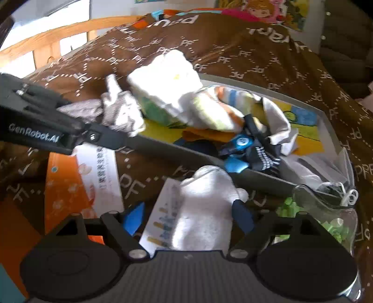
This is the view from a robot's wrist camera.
(1) The orange leaflet at (65, 186) is how far from the camera (mm)? Format: JSON
Solution: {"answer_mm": 127}
(2) Does the camera see the surface at (321, 162) at a greater distance than the white cloth at (204, 209)? Format: JSON
Solution: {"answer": true}
(3) Tell me if the surface at (277, 91) is farther away than the pouch at (116, 109). Format: JSON
Solution: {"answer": true}
(4) If I'm looking through this camera, how far away is the surface at (254, 36) (mm)? Format: JSON
Solution: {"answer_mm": 409}
(5) closer one? the surface at (112, 127) / the surface at (257, 146)
Format: JSON
Solution: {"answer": "surface at (112, 127)"}
